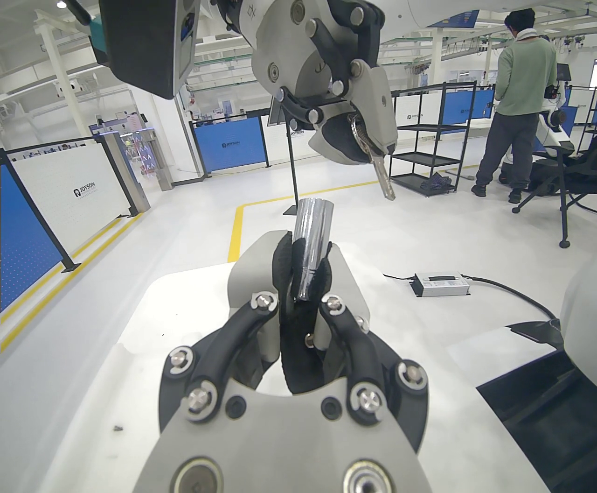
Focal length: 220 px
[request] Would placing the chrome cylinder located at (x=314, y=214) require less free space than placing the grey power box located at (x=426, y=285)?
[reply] yes
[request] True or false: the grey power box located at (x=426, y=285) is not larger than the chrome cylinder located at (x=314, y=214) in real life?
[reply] false
